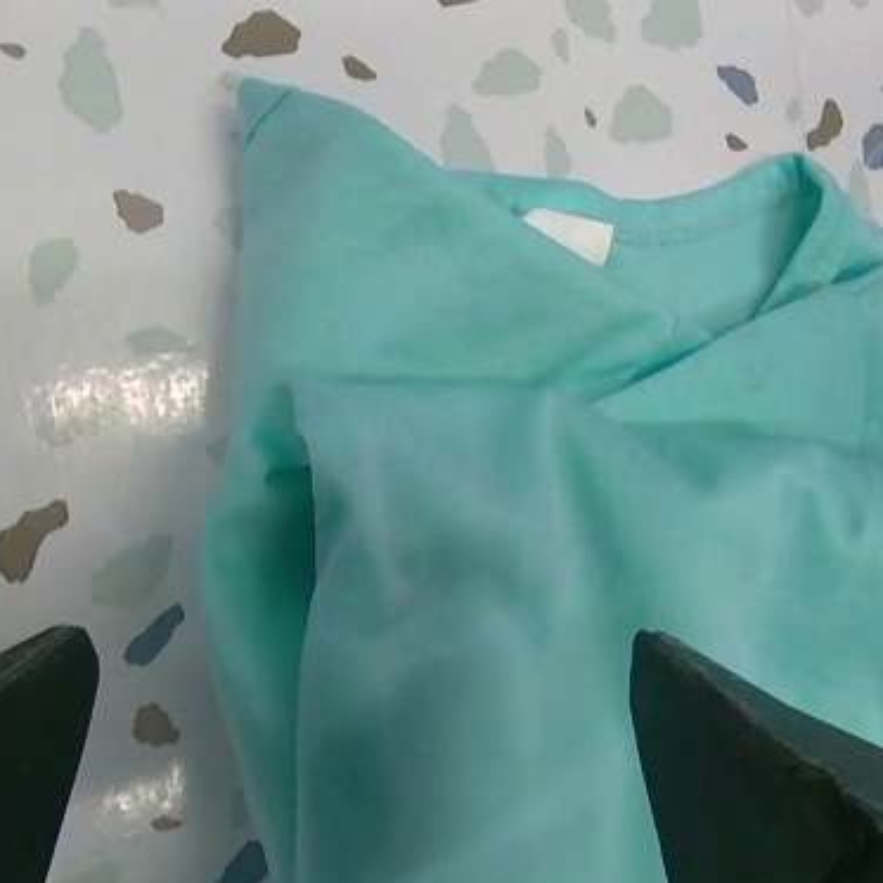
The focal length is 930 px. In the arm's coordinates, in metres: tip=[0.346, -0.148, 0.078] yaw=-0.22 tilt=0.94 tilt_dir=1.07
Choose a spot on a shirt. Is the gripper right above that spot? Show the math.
Shirt: pixel (585, 611)
Going straight down, the gripper lands at: (317, 637)
Offset right in the picture ≈ 0.064 m
Offset up in the picture ≈ 0.002 m
Picture right, in the arm's axes = (cos(yaw), sin(yaw)) = (cos(-0.22), sin(-0.22)) = (0.976, -0.218)
Picture up, in the arm's axes = (-sin(yaw), cos(yaw)) = (0.218, 0.976)
Move = offset right × picture right + offset up × picture up = 0.064 × (0.976, -0.218) + 0.002 × (0.218, 0.976) = (0.063, -0.012) m
Goal = tip + move = (0.346, -0.148) + (0.063, -0.012) = (0.409, -0.160) m
Length of the move = √(0.063² + (-0.012)²) = 0.064 m
Lined up (within 0.02 m)? 0.064 ≥ 0.02, so no
